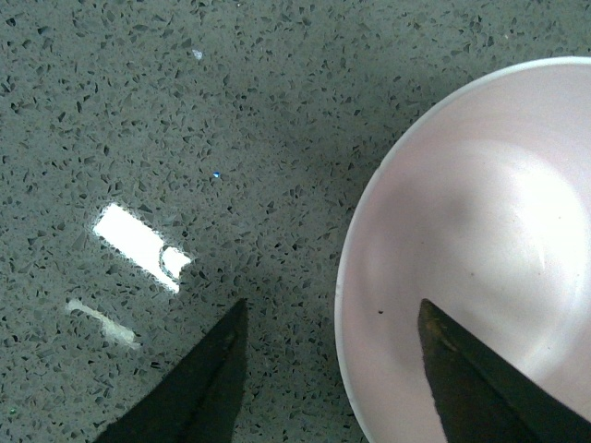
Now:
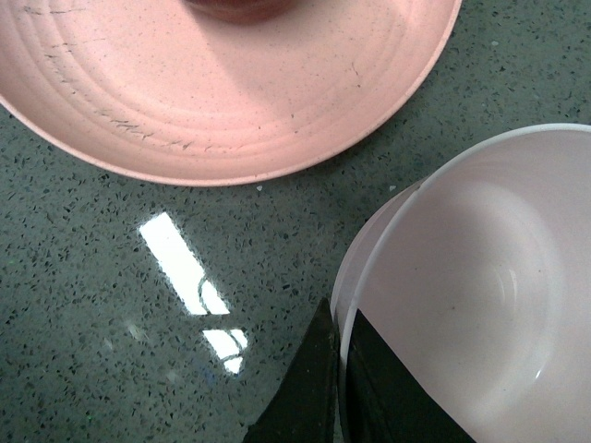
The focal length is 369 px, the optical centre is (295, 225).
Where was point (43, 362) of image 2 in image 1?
out of view
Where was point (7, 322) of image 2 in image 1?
out of view
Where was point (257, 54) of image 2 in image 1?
out of view
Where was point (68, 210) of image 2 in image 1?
out of view
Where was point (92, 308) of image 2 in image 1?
out of view
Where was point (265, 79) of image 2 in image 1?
out of view
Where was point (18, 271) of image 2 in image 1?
out of view
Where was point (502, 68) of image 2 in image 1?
out of view
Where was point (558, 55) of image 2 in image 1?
out of view
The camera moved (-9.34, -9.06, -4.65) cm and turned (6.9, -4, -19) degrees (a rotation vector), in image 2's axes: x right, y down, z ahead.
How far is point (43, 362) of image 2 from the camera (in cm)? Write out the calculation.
Same point in image 1: out of view, so can't triangulate
Depth ≈ 16.5 cm
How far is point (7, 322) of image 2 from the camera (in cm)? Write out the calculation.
Same point in image 1: out of view, so can't triangulate
Depth ≈ 16.6 cm
